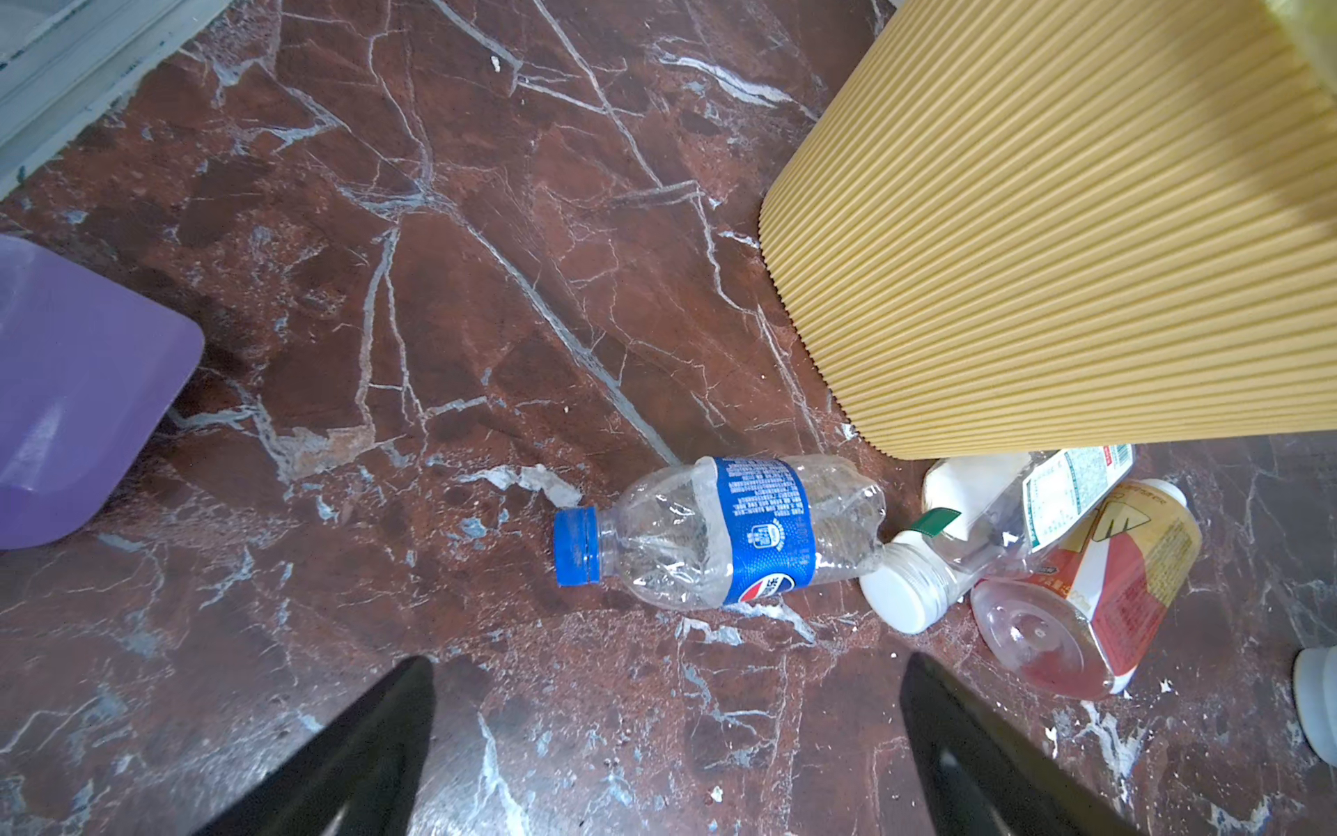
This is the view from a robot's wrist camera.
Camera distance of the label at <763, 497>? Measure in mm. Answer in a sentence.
Along the camera's viewing axis, the label at <763, 497> is 212 mm out.
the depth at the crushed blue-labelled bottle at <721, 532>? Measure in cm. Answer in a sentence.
The crushed blue-labelled bottle at <721, 532> appears at a camera distance of 20.2 cm.
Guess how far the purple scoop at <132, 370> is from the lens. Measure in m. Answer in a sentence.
Relative to the camera, the purple scoop at <132, 370> sits at a depth of 0.158 m.
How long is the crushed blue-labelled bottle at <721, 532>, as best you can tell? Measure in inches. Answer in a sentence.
The object referred to as the crushed blue-labelled bottle at <721, 532> is roughly 6.1 in long.
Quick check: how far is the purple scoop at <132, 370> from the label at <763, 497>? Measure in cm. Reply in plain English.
Straight-line distance, the purple scoop at <132, 370> to the label at <763, 497>: 23.6 cm.
